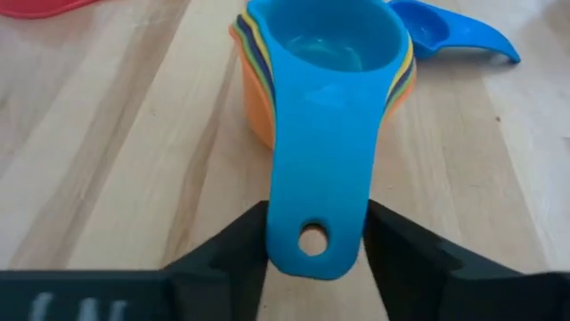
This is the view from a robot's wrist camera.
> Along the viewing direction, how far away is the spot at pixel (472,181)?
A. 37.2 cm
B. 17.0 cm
B
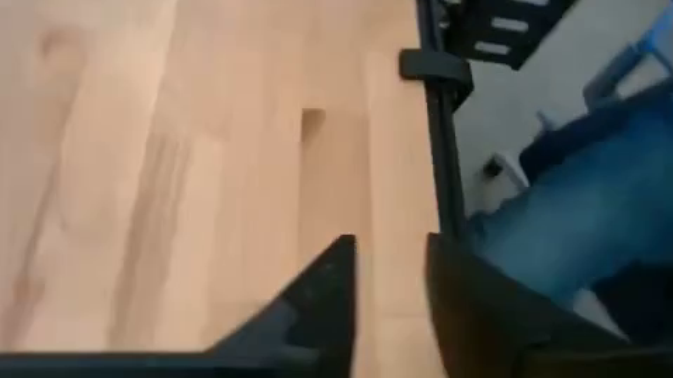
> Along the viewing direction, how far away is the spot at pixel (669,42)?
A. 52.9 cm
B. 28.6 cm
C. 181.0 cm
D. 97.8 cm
A
